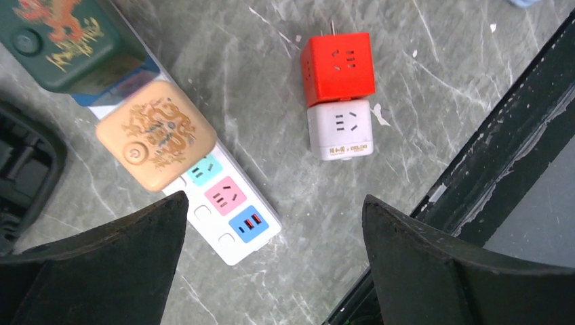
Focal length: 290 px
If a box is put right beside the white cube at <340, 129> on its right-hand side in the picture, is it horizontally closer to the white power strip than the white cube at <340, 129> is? no
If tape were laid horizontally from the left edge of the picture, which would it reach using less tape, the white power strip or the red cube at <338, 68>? the white power strip
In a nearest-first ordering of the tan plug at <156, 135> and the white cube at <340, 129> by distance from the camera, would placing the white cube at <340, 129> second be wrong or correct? correct
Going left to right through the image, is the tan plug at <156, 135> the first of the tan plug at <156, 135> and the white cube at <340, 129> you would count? yes
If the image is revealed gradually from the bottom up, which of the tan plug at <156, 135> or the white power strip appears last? the tan plug
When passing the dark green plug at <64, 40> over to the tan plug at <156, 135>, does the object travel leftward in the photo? no
